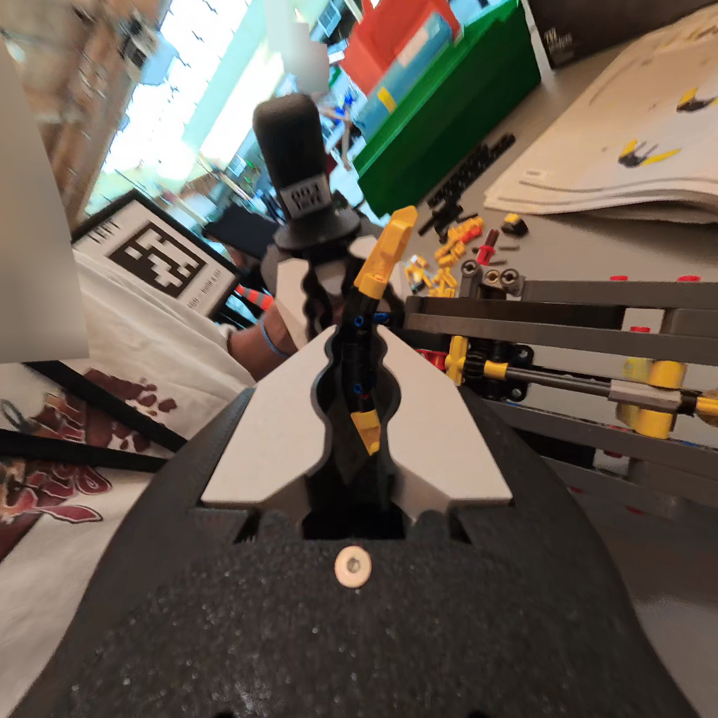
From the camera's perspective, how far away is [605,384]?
0.10 meters

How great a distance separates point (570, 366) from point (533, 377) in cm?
9.0

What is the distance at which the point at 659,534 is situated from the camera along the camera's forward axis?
122 millimetres

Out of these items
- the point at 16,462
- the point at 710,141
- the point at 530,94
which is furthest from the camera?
the point at 530,94

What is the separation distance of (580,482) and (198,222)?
19.483 ft

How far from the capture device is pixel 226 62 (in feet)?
14.74

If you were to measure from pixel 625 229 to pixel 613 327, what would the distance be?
0.539ft

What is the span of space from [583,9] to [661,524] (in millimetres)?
509

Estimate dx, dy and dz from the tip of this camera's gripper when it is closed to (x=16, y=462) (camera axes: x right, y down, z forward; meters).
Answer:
(-0.233, 0.086, 0.054)

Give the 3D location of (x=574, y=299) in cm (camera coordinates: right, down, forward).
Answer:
(7.6, -2.1, 10.6)

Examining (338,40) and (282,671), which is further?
(338,40)

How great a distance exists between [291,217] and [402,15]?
1.30 m

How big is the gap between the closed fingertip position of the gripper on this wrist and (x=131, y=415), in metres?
0.24

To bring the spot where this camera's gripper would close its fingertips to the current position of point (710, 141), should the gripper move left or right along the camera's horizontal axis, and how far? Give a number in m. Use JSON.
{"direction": "right", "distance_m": 0.190}

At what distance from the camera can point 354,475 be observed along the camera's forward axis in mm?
238

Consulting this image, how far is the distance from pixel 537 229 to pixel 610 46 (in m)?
0.27

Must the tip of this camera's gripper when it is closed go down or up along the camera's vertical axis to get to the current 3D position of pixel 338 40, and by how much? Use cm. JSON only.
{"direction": "up", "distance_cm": 497.6}

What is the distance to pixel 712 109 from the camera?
0.598 ft

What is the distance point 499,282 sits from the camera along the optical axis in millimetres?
124

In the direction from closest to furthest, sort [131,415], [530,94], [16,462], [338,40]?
1. [16,462]
2. [131,415]
3. [530,94]
4. [338,40]

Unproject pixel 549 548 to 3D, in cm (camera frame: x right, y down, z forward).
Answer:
(3.5, 3.5, 5.6)

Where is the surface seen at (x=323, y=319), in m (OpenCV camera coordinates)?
(-0.028, -0.031, 0.238)

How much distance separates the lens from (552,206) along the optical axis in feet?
0.86

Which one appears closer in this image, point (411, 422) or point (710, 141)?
point (411, 422)

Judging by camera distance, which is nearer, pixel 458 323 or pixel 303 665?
pixel 303 665

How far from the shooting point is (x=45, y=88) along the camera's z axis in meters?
3.41

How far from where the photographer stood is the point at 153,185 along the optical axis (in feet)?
16.14
